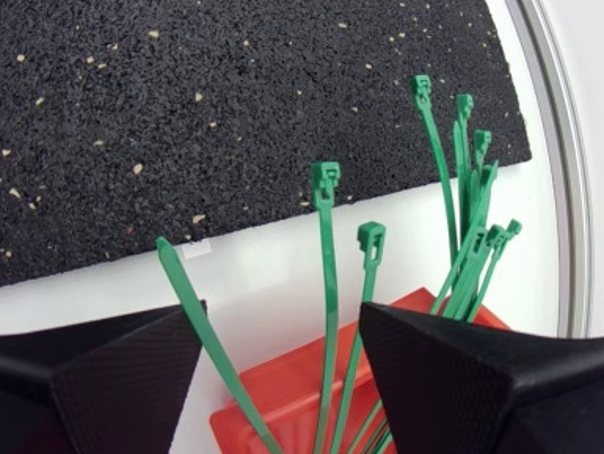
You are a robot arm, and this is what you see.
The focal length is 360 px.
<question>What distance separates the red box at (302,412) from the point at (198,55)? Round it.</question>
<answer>I get 0.17 metres.</answer>
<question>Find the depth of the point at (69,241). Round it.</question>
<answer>It's roughly 0.14 metres from the lens.</answer>
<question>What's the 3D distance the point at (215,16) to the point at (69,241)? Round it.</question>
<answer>The distance is about 0.14 metres.</answer>
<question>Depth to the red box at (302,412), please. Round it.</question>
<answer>Close to 0.13 metres.</answer>
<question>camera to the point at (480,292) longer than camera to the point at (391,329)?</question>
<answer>yep</answer>
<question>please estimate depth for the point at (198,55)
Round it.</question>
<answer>Roughly 0.16 metres from the viewpoint.</answer>
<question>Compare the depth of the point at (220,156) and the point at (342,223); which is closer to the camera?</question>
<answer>I'd say the point at (220,156).</answer>
